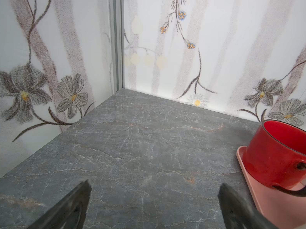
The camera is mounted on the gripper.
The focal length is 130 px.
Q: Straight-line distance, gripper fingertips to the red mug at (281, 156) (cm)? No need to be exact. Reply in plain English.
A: Something like 22 centimeters.
